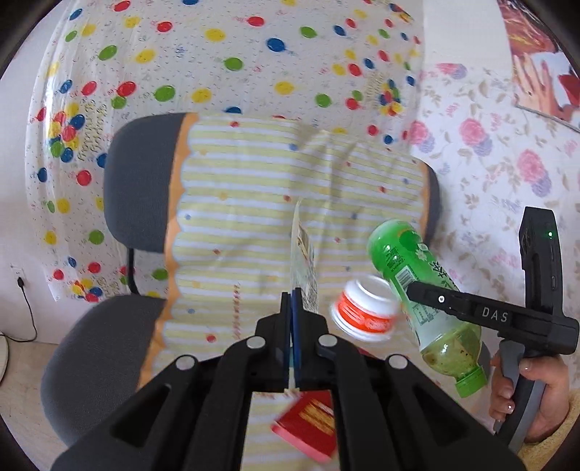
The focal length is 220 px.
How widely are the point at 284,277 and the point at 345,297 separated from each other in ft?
0.405

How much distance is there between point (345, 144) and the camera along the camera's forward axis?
1.338 ft

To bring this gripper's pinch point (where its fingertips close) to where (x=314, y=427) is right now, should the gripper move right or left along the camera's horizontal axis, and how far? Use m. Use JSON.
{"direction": "right", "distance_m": 0.027}

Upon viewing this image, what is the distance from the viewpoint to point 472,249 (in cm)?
56.0

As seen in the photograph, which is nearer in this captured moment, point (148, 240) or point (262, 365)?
point (262, 365)

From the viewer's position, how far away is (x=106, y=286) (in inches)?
19.30

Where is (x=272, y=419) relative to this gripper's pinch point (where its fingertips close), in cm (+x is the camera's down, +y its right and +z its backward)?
(16.7, -1.9, -7.0)

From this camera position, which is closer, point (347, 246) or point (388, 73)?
point (347, 246)

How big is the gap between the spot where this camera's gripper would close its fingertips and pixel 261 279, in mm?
297

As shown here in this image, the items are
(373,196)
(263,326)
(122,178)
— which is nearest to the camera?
(263,326)

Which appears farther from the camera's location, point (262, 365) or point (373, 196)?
point (373, 196)

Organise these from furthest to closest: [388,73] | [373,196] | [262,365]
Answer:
[388,73] → [373,196] → [262,365]

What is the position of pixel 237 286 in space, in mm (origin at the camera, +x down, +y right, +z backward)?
(80, -99, -416)

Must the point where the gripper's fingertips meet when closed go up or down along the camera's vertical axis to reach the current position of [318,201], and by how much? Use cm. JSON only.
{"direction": "up", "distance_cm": 11.2}

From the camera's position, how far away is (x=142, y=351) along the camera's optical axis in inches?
9.79

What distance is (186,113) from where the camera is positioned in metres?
0.339

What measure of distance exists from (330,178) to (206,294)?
1.053ft

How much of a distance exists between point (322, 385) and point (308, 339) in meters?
0.021

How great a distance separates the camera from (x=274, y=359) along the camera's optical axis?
7.2 cm

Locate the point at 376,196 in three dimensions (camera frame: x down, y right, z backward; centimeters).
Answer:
(-10.2, 18.2, -43.8)

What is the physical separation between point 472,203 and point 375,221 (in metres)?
0.445

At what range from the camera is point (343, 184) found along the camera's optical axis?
0.410m

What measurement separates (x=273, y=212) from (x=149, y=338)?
294mm

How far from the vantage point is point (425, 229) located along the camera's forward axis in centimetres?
48.8

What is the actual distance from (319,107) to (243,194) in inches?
14.76

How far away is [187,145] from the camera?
1.094ft

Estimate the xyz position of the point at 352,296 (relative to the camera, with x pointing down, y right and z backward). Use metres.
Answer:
(0.090, 0.109, -0.372)
